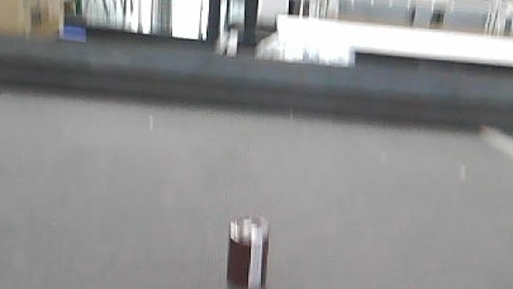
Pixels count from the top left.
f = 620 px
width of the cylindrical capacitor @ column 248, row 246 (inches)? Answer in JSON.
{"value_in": 1.1}

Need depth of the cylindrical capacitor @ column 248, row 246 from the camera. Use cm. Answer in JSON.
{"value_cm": 44.7}

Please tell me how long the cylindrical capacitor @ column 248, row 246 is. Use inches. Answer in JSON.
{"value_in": 2.0}

